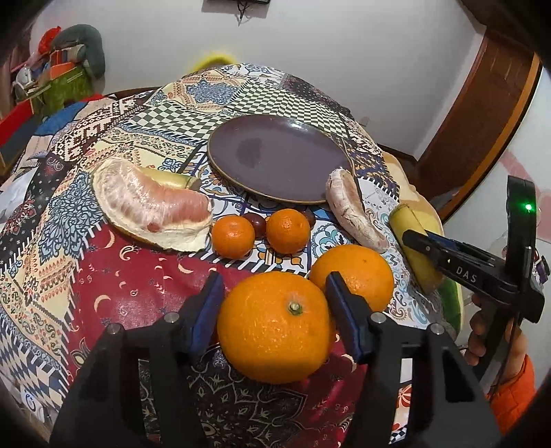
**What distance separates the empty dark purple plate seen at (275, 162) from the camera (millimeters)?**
263 mm

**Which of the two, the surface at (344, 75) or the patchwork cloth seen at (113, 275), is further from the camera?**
the surface at (344, 75)

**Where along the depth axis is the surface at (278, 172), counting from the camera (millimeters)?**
249 mm

